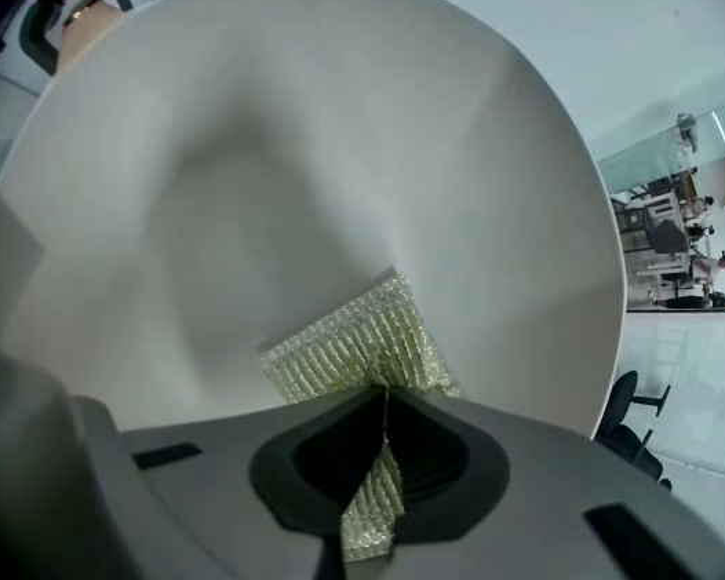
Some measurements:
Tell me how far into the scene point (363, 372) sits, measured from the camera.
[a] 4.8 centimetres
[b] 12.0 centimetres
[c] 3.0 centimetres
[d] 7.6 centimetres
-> [b] 12.0 centimetres
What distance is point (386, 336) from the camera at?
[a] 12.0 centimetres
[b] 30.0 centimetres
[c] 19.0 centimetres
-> [a] 12.0 centimetres
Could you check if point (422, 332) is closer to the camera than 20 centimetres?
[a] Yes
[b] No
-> [a] Yes
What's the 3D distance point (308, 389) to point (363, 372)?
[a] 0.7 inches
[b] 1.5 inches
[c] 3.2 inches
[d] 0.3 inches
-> [b] 1.5 inches
